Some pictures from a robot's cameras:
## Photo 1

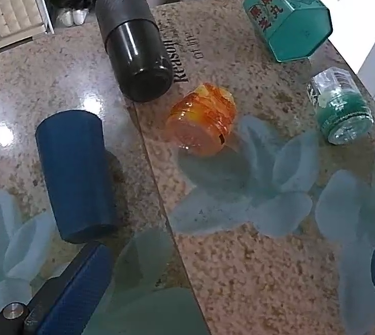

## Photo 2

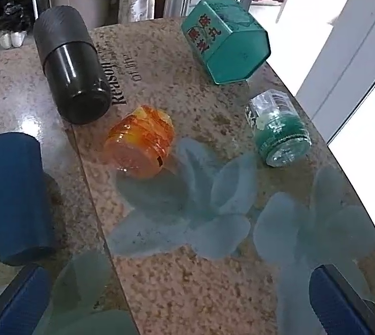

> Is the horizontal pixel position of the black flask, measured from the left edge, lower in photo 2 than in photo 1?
yes
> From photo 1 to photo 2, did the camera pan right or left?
right
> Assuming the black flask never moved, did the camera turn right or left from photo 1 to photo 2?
right
